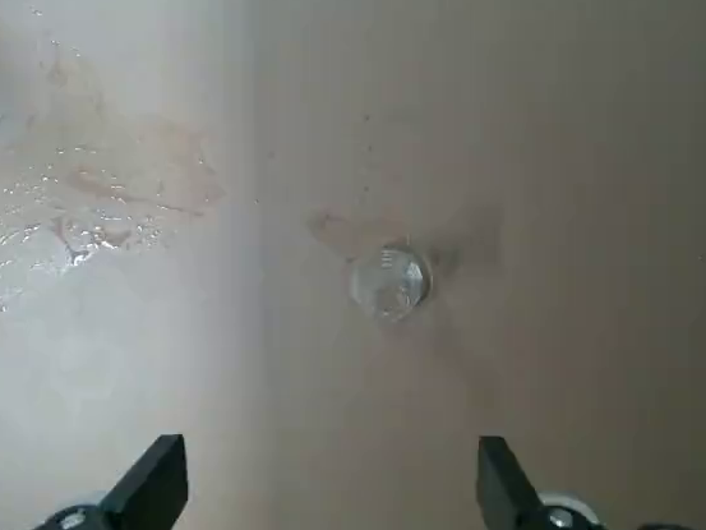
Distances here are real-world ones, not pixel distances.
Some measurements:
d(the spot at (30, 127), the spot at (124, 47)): 6 inches
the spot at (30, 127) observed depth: 24 inches
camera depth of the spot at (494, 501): 5 inches
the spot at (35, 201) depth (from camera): 24 inches
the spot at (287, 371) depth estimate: 24 inches
